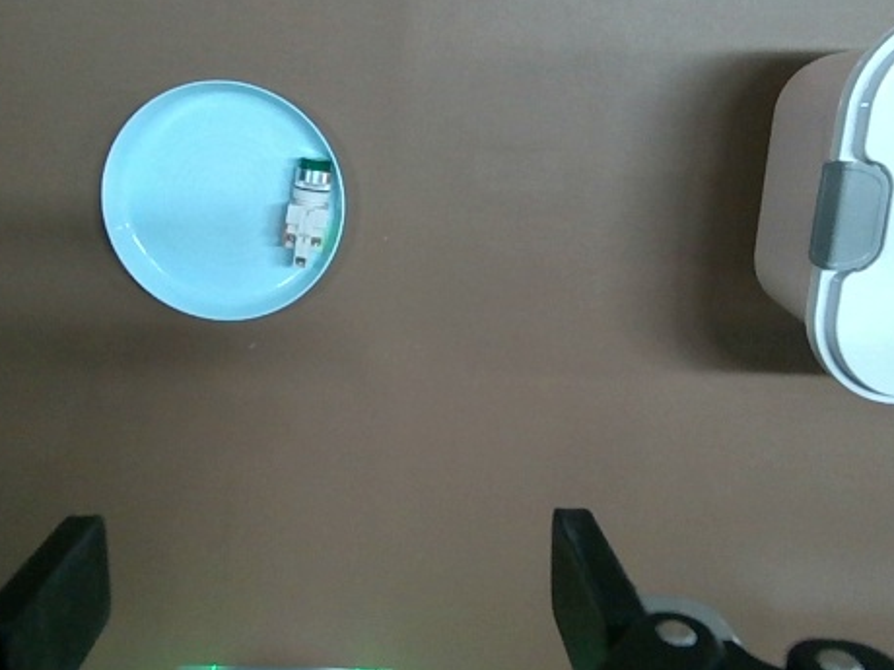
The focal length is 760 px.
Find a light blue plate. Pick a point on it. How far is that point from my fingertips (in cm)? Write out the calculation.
Where the fingertips would meet: at (334, 530), depth ≈ 16.4 cm
Light blue plate: at (201, 167), depth ≈ 58.0 cm
Ahead = object depth − fingertip depth = 58.0 − 16.4 = 41.6 cm
Right of the fingertips ≈ -12.9 cm
Down from the fingertips ≈ -12.2 cm
Straight-line distance = √(ahead² + right² + down²) = √(41.6² + (-12.9)² + (-12.2)²) = 45.2 cm
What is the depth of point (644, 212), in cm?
59.1
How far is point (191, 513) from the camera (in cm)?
65.0
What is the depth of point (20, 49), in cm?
56.2
